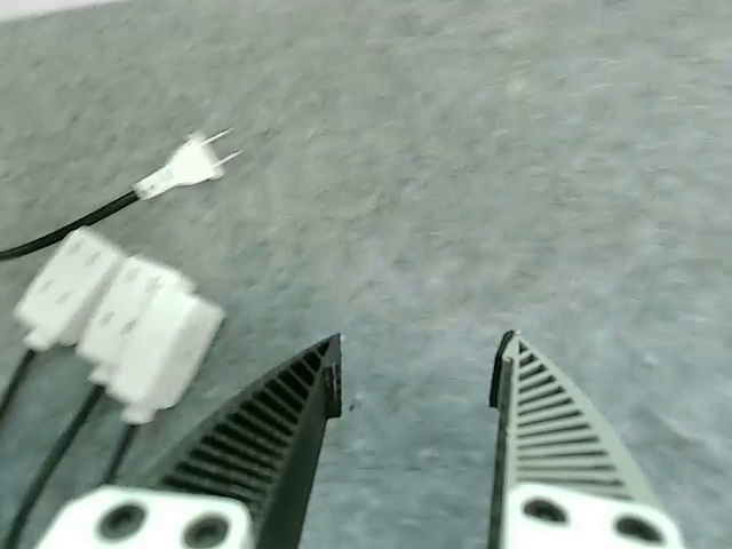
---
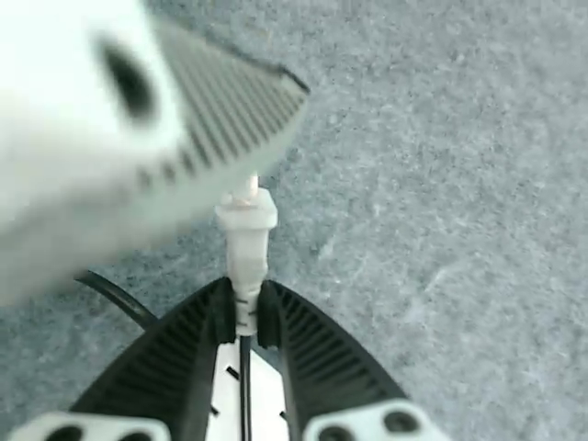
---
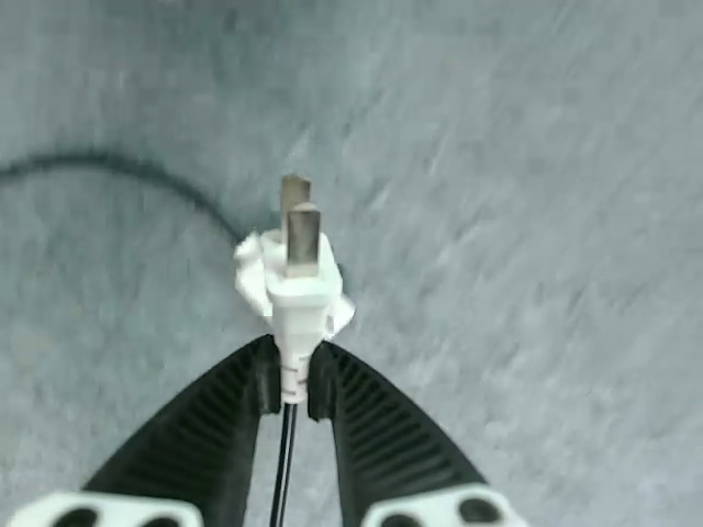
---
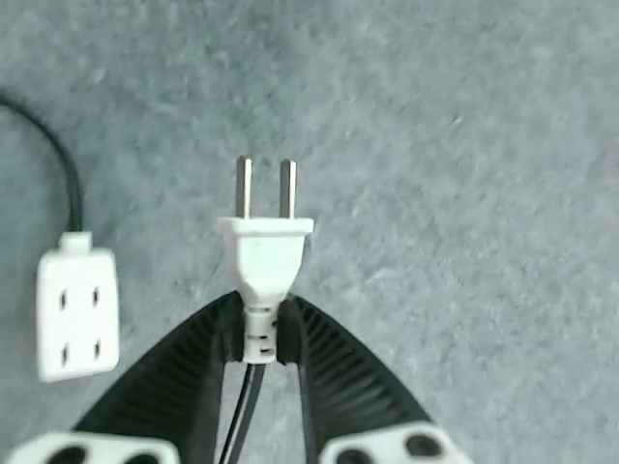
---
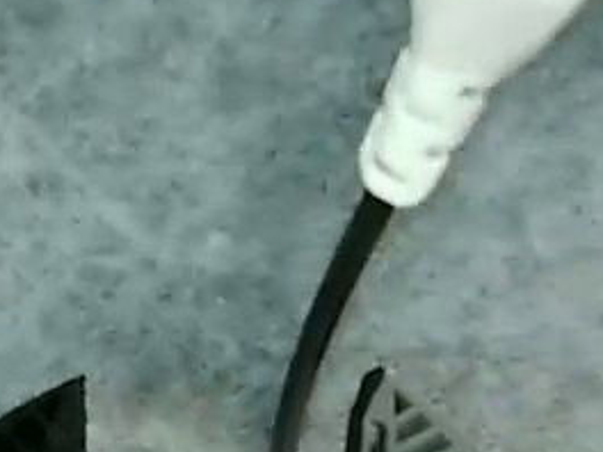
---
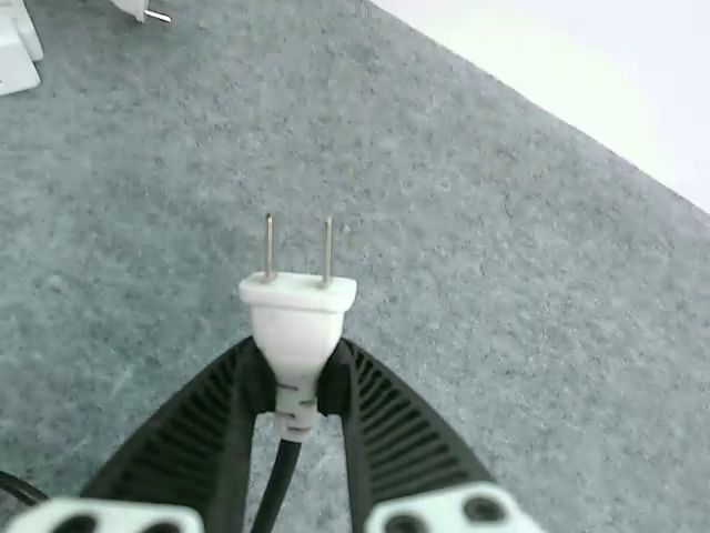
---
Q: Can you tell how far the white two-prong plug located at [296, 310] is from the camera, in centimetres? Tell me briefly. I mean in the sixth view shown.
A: The camera is 12 centimetres from the white two-prong plug located at [296, 310].
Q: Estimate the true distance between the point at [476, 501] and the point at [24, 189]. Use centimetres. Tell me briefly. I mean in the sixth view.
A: Roughly 27 centimetres.
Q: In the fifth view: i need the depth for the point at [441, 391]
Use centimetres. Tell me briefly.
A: 14 centimetres, roughly.
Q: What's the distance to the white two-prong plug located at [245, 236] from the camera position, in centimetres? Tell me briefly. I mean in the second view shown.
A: Somewhere near 11 centimetres.
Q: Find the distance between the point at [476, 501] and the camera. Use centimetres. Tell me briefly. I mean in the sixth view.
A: About 8 centimetres.
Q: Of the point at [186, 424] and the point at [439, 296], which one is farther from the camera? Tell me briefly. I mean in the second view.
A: I'd go with the point at [439, 296].
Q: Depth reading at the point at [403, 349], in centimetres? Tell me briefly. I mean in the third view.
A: About 26 centimetres.
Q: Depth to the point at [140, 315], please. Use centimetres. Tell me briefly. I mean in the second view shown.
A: Its depth is about 16 centimetres.
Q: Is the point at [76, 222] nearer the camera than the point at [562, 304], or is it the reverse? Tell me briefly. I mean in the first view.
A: That would be the point at [562, 304].
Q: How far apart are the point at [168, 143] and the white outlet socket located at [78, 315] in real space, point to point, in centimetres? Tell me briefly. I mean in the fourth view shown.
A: 9 centimetres or so.
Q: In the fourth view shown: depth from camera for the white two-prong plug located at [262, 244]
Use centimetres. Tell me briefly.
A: 13 centimetres or so.
